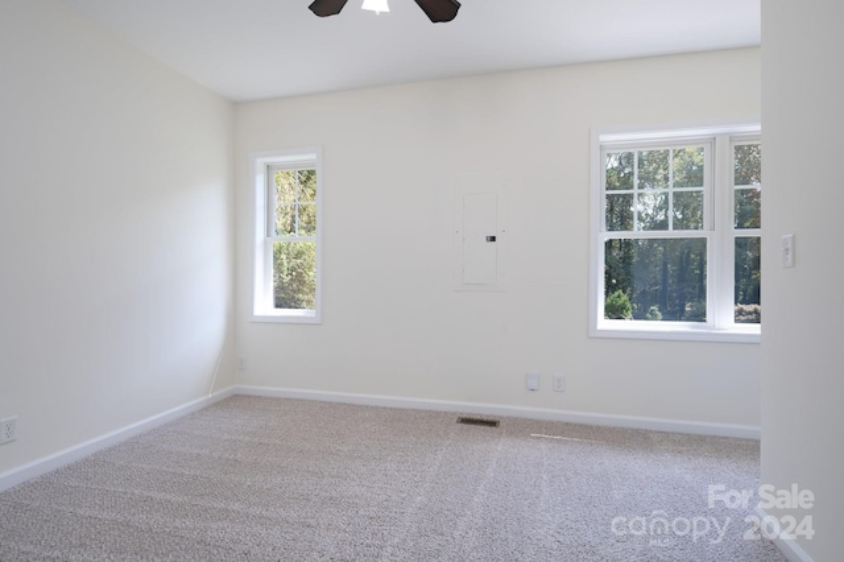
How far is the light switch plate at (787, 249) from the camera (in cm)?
160.8
